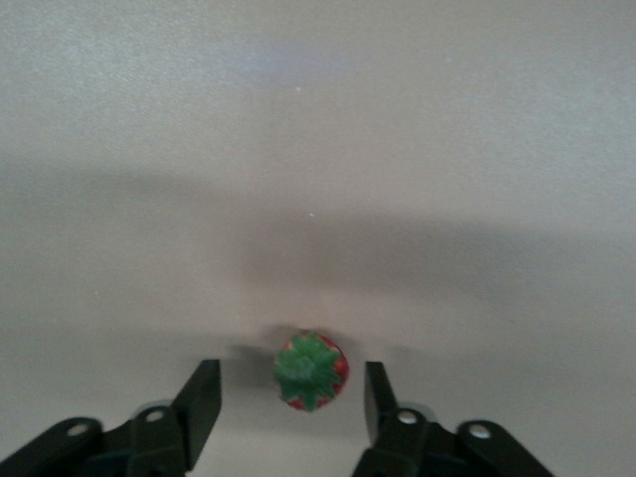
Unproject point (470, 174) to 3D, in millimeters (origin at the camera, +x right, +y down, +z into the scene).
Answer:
(64, -28, 163)

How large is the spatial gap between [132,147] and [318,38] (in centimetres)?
8.6

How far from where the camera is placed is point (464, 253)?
170 mm

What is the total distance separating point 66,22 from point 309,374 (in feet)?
0.54

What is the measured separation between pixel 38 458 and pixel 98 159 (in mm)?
107

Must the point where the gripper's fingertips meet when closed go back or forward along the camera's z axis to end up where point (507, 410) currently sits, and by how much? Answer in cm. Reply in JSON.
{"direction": "forward", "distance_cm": 2.4}

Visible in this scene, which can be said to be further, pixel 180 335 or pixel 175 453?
pixel 180 335

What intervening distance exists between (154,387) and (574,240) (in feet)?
0.66

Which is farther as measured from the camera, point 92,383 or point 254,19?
point 92,383

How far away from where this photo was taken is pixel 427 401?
0.18m

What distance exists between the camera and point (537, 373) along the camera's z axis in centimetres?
18.4

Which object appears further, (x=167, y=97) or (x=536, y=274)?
(x=536, y=274)

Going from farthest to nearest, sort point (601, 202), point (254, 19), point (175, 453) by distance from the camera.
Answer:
point (601, 202)
point (254, 19)
point (175, 453)

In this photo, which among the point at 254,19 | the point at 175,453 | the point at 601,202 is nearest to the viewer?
the point at 175,453

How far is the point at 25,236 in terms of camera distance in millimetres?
159

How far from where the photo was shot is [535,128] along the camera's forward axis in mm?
160

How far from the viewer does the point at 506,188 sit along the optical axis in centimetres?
16.5

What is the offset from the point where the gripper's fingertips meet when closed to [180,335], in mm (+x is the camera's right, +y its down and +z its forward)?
(-52, -17, 8)

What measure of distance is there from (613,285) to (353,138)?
13.9 cm

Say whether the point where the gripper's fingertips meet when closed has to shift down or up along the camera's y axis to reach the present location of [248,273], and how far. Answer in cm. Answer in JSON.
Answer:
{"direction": "up", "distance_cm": 4.5}

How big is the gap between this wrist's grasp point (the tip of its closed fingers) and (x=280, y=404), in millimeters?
27

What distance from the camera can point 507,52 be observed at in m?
0.15

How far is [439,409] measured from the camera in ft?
0.61

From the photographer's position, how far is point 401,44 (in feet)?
0.49

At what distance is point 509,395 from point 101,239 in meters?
0.20

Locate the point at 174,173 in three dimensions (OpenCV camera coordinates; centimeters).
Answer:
(-6.0, -2.7, 15.7)

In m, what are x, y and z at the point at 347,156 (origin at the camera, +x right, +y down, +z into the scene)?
(0.011, -0.034, 0.159)
